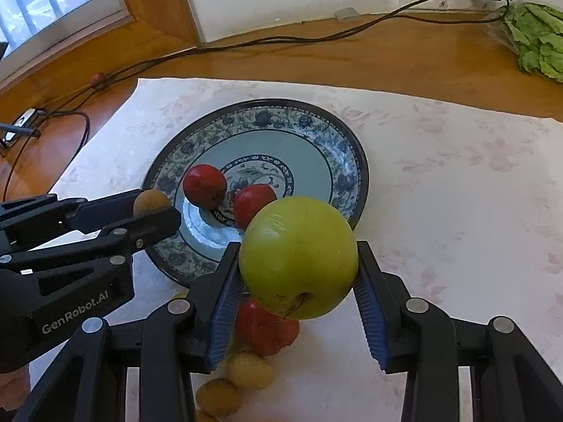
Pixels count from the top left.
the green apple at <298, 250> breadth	4.1 cm.
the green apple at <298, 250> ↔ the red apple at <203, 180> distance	12.9 cm.
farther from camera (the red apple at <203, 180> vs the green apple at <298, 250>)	The red apple.
